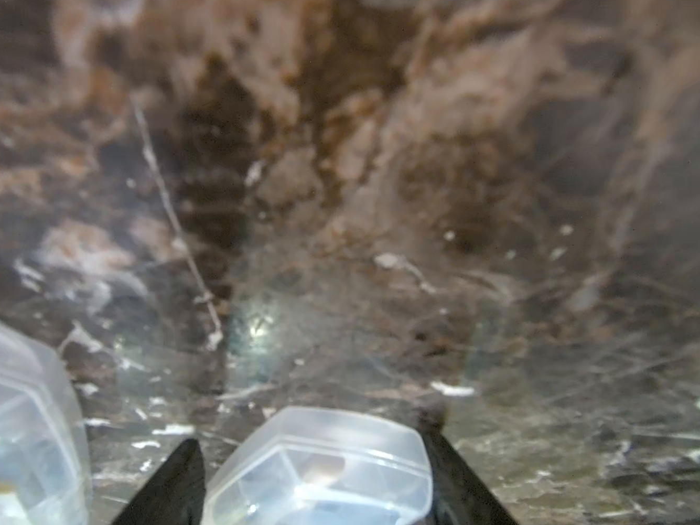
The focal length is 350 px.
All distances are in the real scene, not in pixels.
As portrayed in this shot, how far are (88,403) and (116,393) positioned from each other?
11 mm

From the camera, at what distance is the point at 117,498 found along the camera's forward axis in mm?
134

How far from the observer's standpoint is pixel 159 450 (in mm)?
103

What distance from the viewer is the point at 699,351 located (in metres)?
0.075

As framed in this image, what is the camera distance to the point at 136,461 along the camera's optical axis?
4.27 inches

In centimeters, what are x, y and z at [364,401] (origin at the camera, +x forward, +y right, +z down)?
(8.5, 0.3, 3.1)

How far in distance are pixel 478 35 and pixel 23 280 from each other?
0.076 meters

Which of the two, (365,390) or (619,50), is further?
(365,390)

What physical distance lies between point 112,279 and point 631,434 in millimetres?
126

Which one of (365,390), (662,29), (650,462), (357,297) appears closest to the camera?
(662,29)

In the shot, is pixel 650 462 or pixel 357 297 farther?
pixel 650 462

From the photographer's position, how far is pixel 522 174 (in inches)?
1.89

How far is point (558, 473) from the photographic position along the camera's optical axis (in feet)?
0.383

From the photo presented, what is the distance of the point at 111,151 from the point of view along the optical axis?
42 millimetres

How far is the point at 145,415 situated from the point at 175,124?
7.8 cm

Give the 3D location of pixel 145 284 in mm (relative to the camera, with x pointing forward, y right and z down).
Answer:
(57, -35, 3)

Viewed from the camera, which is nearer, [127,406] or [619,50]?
[619,50]

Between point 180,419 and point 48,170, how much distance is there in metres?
0.068

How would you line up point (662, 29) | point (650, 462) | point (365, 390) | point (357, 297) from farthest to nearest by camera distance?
point (650, 462), point (365, 390), point (357, 297), point (662, 29)

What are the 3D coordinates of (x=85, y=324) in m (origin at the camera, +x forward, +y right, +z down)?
(0.063, -0.052, 0.011)

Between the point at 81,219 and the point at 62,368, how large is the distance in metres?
0.043

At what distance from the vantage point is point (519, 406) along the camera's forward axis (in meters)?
0.089

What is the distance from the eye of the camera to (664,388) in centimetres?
8.5
